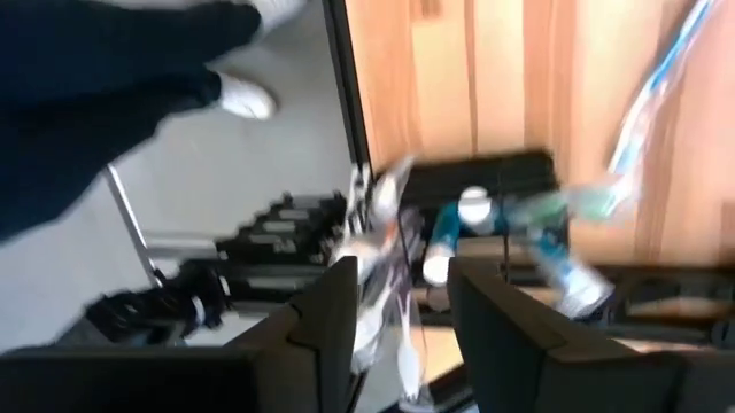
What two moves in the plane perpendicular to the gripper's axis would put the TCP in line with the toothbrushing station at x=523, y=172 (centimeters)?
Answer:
Move 12.3 cm right and 2.8 cm down.
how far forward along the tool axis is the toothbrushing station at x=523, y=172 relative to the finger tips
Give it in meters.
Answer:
The toothbrushing station at x=523, y=172: 0.215 m.
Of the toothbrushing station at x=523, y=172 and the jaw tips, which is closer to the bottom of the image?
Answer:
The jaw tips are nearer the bottom of the image than the toothbrushing station at x=523, y=172.
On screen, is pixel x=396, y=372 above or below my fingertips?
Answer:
Pixel x=396, y=372 appears below the fingertips in the image.
